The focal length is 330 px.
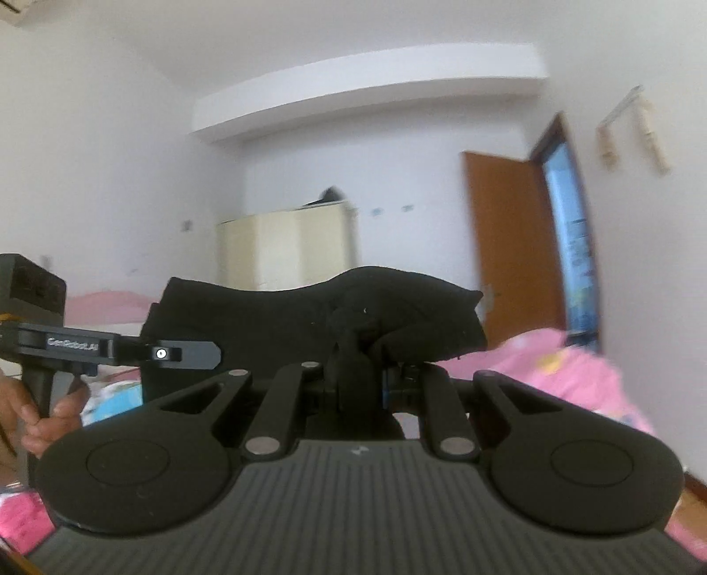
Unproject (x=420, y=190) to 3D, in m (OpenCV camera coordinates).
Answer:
(0.545, -0.777, 2.834)

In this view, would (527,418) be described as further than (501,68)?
No

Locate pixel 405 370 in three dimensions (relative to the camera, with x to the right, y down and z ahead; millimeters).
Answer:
(14, 28, 98)

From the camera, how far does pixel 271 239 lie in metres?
2.811

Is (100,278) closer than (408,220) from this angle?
Yes

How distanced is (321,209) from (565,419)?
276.0 cm

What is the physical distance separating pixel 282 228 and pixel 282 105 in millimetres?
1045

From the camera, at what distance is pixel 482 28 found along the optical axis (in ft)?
5.667

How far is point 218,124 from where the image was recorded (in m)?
2.419

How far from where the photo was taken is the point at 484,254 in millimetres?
2419

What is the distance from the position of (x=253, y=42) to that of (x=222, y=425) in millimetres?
2628

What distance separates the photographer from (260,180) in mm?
3253

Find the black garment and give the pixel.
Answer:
[309,309]

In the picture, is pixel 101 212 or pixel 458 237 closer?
pixel 101 212

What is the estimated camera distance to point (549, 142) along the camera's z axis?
203.7cm

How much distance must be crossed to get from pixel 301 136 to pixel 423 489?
11.368 ft

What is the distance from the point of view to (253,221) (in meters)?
2.858

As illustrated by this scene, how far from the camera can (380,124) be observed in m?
2.925
